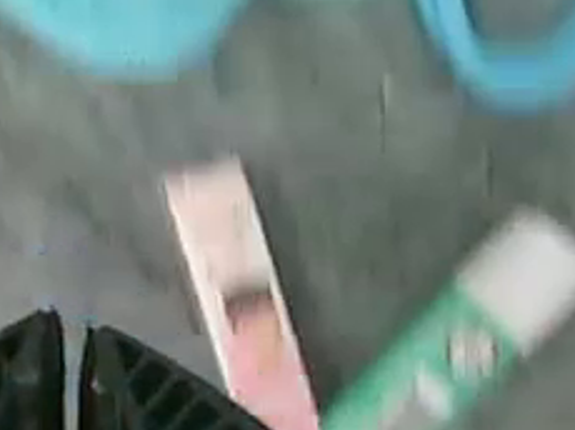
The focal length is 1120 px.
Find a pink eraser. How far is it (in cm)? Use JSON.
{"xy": [231, 301], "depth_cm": 21.7}
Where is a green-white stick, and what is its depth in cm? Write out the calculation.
Position in the image: (438, 338)
Edges: (416, 319), (489, 391)
Apparent size = sqrt((489 - 416)^2 + (391 - 319)^2) = 103 px
Physical size: about 2.0 cm
Depth = focal length * physical size / apparent size = 1120 * 2.0 / 103 = 21.7 cm
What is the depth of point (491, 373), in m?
0.22
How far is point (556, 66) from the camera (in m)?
0.23
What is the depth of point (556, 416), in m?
0.24
